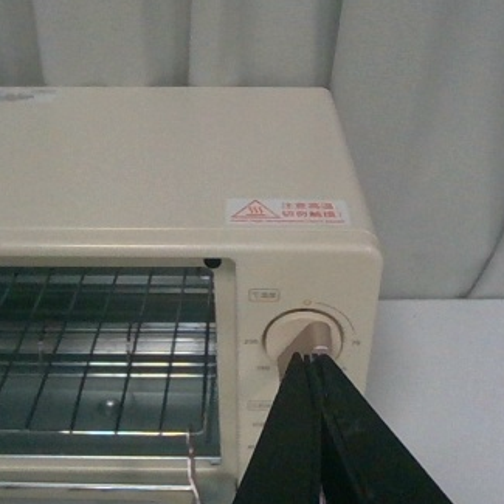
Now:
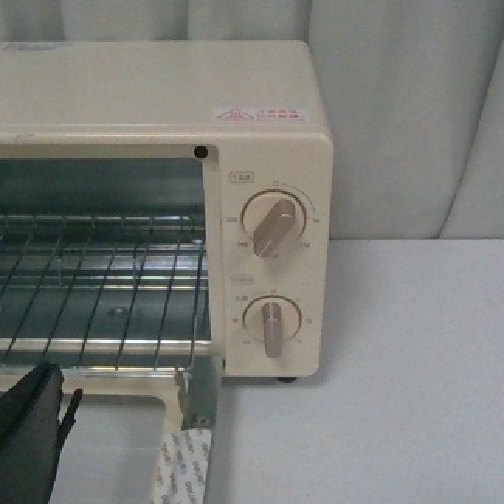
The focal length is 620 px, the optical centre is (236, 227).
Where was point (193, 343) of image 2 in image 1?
[198, 459]
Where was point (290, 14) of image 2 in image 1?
[310, 53]
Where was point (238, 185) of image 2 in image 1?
[259, 304]
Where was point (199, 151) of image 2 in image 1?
[210, 261]
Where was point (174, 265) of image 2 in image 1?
[173, 350]
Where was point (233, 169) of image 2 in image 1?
[254, 286]
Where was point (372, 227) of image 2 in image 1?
[396, 286]
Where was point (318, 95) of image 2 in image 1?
[355, 175]
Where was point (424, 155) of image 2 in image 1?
[458, 212]
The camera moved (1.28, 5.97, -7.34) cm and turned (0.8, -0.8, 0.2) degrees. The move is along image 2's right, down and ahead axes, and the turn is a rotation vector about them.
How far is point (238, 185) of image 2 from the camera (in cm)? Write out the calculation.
Same point in image 1: (259, 304)
Lens distortion: small
With the camera's turn undone = (259, 304) rotated by (-0.8, 0.8, -0.2) degrees = (268, 313)
Disparity in y = 313 - 185 = 128 px
Pixels from centre = 313 - 227 = 86 px
Depth = (focal length · move down - pixels from centre · move ahead) / disparity = (620 · 5.97 - 86 · (-7.34)) / 128 = (3701.4 - (-631.24)) / 128 = 4332.64 / 128 = 33.8 cm
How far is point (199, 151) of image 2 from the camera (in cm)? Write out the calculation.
Same point in image 1: (210, 261)
Lens distortion: small
With the camera's turn undone = (210, 261) rotated by (-0.8, 0.8, -0.2) degrees = (219, 270)
Disparity in y = 270 - 151 = 119 px
Pixels from centre = 270 - 227 = 43 px
Depth = (focal length · move down - pixels from centre · move ahead) / disparity = (620 · 5.97 - 43 · (-7.34)) / 119 = (3701.4 - (-315.62)) / 119 = 4017.02 / 119 = 33.8 cm
